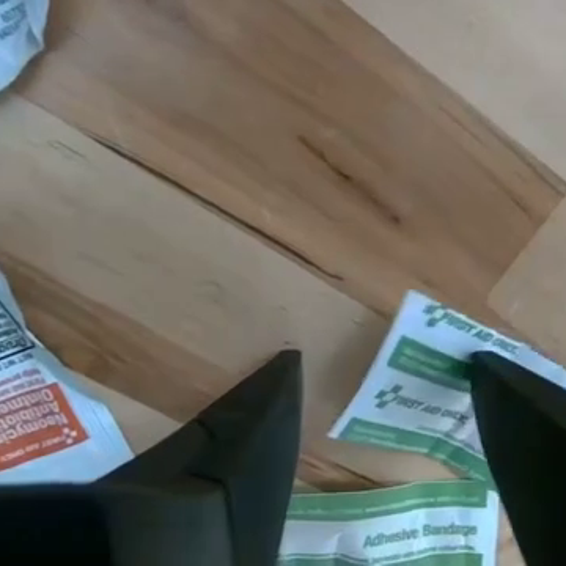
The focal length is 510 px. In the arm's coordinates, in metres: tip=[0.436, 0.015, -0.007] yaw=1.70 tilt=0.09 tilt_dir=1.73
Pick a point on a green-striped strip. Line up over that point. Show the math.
Green-striped strip: at (428, 494)
Going straight down, the gripper lands at: (390, 365)
Offset right in the image ≈ 0.011 m
Offset up in the image ≈ -0.037 m
Image right, in the arm's axes = (cos(yaw), sin(yaw)) = (cos(1.70), sin(1.70)) = (-0.129, 0.992)
Image up, in the arm's axes = (-sin(yaw), cos(yaw)) = (-0.992, -0.129)
Move = offset right · image right + offset up · image up = 0.011 · (-0.129, 0.992) + (-0.037) · (-0.992, -0.129) = (0.035, 0.016) m
Goal = tip + move = (0.436, 0.015) + (0.035, 0.016) = (0.471, 0.031) m
Distance to move = √(0.035² + 0.016²) = 0.038 m
Lined up to begin with (within 0.02 m)? 0.038 ≥ 0.02, so no
